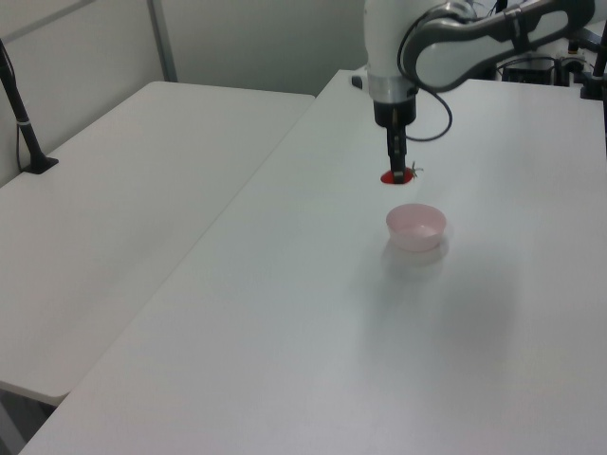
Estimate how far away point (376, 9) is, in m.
0.891
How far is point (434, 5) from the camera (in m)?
0.886
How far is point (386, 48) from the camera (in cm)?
91.9
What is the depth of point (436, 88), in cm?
85.8
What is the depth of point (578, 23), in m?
0.774
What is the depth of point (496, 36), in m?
0.796
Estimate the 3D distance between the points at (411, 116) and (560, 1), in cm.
30.8
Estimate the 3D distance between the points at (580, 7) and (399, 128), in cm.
34.1
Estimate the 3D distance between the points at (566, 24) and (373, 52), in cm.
29.0
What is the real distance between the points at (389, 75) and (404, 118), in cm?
8.7
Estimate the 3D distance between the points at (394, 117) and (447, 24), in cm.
20.6
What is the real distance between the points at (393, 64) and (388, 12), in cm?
8.5
